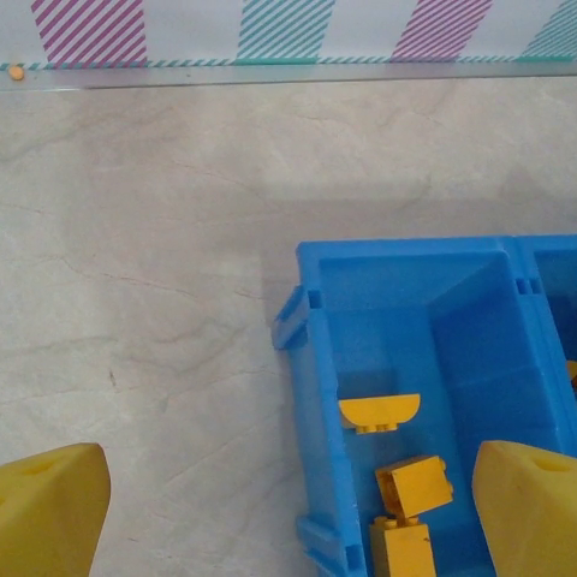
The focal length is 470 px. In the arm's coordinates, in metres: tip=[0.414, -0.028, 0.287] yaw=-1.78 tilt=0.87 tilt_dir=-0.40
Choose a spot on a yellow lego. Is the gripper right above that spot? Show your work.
Yellow lego: at (415, 486)
Going straight down, the gripper lands at: (207, 480)
Error right in the image ≈ 0.140 m
Error up in the image ≈ -0.006 m
Image right, in the arm's axes = (cos(yaw), sin(yaw)) = (cos(-1.78), sin(-1.78)) = (-0.208, -0.978)
Image up, in the arm's axes = (-sin(yaw), cos(yaw)) = (0.978, -0.208)
Move = error right * image right + error up * image up = 0.140 * (-0.208, -0.978) + (-0.006) * (0.978, -0.208) = (-0.035, -0.136) m
New position = tip + move = (0.414, -0.028) + (-0.035, -0.136) = (0.379, -0.164) m
Length of the move = sqrt((-0.035)^2 + (-0.136)^2) = 0.140 m
Lined up (within 0.02 m)? 0.140 >= 0.02, so no
